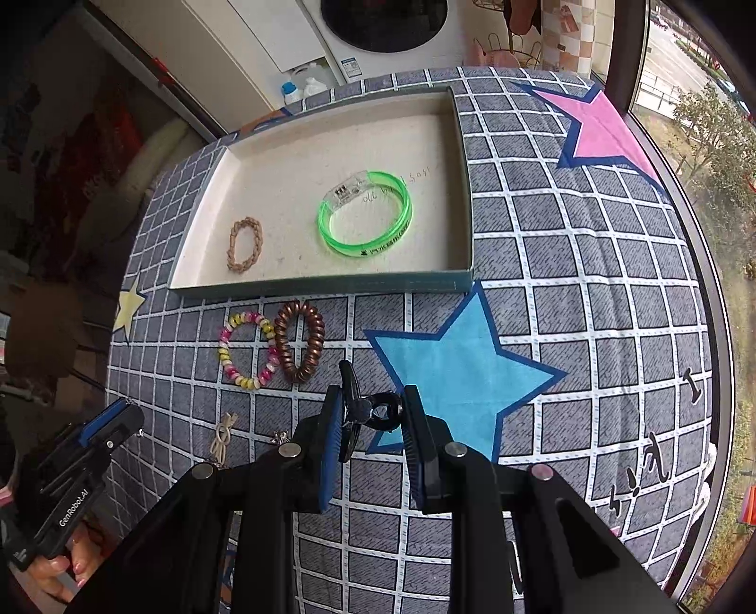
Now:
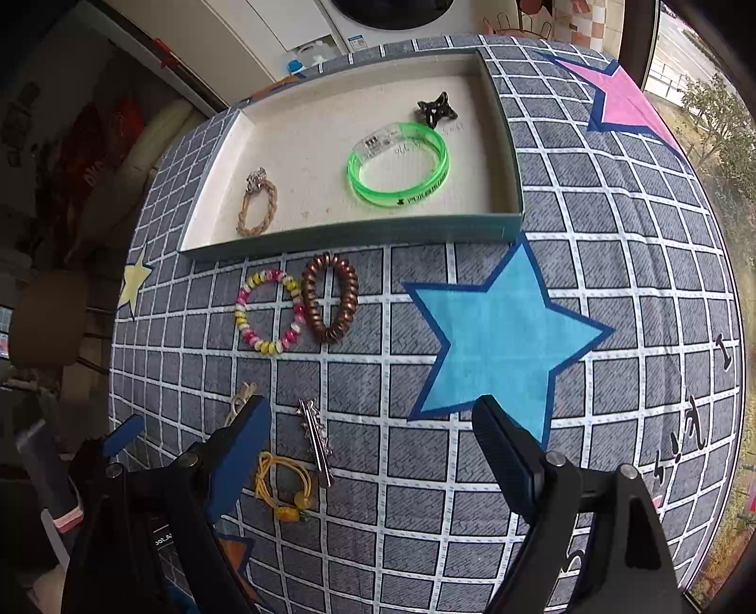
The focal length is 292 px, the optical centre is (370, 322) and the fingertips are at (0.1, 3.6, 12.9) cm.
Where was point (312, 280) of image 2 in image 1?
[283, 326]
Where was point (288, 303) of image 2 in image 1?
[265, 344]
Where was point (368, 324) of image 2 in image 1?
[333, 367]
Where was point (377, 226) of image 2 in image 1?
[340, 279]
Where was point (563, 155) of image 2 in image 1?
[528, 197]
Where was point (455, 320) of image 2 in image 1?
[409, 366]
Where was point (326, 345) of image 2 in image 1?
[296, 384]
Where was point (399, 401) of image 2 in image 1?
[358, 436]
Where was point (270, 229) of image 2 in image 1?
[250, 271]
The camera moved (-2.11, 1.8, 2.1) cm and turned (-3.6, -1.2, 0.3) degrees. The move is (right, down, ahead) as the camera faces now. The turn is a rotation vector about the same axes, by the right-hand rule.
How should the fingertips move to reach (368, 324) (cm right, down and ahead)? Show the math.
In image 1: (333, 367)
Lens distortion: small
Without the rotation = (333, 367) rotated by (3.6, 1.2, -0.3) degrees = (340, 348)
Shift in x = 340 − 368 = -28 px
Pixels from centre = 340 − 370 = -30 px
Depth = (focal length × move right − pixels from centre × move ahead) / shift = (292 × (-2.11) − (-30) × 2.1) / (-28) = (-616.12 − (-63)) / (-28) = -553.12 / (-28) = 19.8 cm
Right of the camera = (x − centre x) × depth / focal length = (368 − 370) × 19.8 / 292 = -0.1 cm
Down from the camera = (y − centre y) × depth / focal length = (324 − 322) × 19.8 / 292 = 0.1 cm
From the fingertips = (right, down, depth) − fingertips = (-0.1, 0.1, 19.8) − (0.1, 3.6, 12.9) = (-0.2, -3.5, 6.9) cm
Between the fingers? no
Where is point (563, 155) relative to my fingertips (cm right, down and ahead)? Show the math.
In image 1: (528, 197)
Lens distortion: too large to triangulate
Estimated depth ≈ 16.1 cm
Right of the camera ≈ 15.0 cm
Down from the camera ≈ -13.0 cm
From the fingertips = (right, down, depth) − fingertips = (15.0, -13.0, 16.1) − (0.1, 3.6, 12.9) = (14.9, -16.6, 3.2) cm
Between the fingers? no
